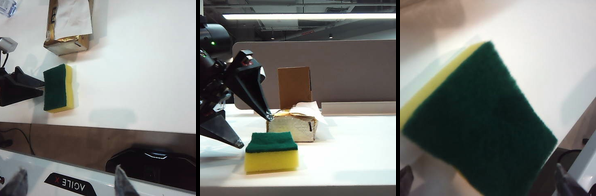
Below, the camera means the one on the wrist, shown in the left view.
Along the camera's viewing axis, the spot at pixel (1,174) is twenty-one inches out.
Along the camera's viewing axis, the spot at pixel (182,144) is thirty-nine inches out.
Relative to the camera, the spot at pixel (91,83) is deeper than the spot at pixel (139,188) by three inches.
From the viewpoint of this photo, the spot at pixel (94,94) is sixteen inches away.
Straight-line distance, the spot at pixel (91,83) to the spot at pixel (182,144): thirty-one inches.
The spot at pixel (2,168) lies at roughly twenty-one inches from the camera.
